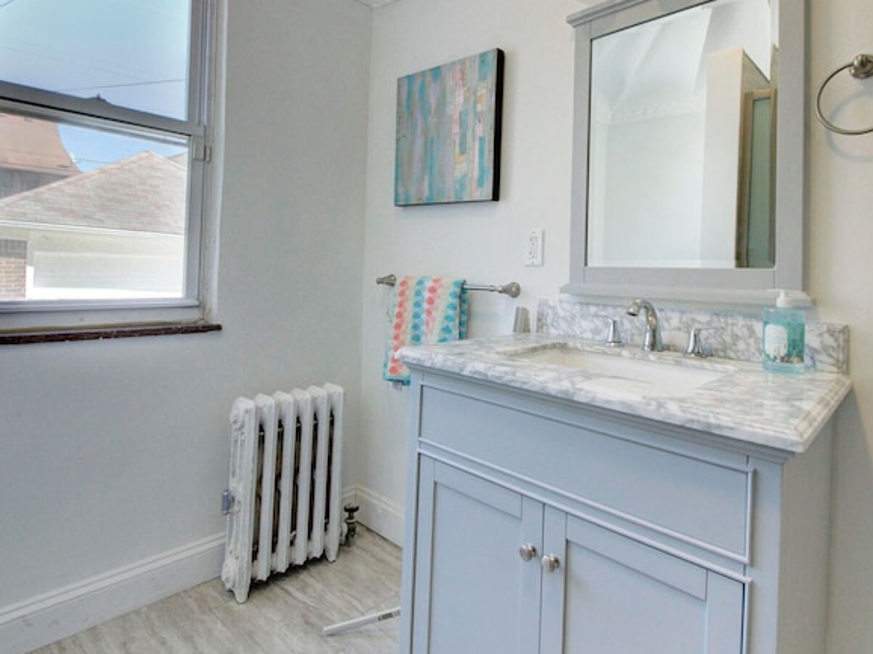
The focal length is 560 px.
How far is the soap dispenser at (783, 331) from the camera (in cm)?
119.5
